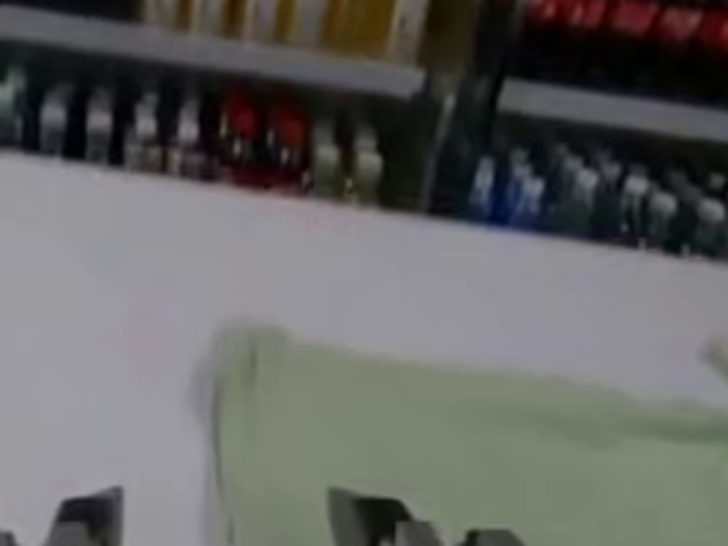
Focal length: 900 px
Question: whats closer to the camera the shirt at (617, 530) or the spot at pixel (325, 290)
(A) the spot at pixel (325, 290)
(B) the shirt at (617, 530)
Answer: B

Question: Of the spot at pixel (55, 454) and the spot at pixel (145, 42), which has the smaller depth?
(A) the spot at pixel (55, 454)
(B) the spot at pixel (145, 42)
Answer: A

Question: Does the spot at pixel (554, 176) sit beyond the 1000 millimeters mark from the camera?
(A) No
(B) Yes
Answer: B

